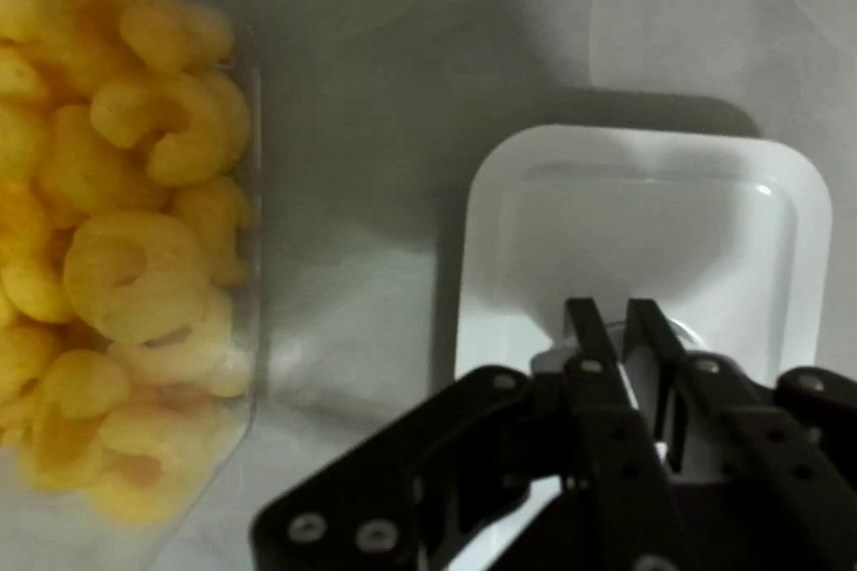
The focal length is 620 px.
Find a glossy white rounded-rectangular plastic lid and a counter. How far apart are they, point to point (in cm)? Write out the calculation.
Glossy white rounded-rectangular plastic lid: at (639, 227), depth: about 20.8 cm
Counter: at (354, 217), depth: about 20.7 cm
Gap in the image plane: about 9.6 cm
Depth gap = 20.8 - 20.7 = 0.1 cm
Straight-line distance = sqrt(gap in the image plane^2 + depth gap^2) = sqrt(9.6^2 + 0.1^2) = 9.6 cm
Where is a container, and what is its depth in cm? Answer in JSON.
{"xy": [59, 518], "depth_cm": 22.5}
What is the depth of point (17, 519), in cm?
22.5
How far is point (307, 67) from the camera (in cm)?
19.8
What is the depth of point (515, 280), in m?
0.211
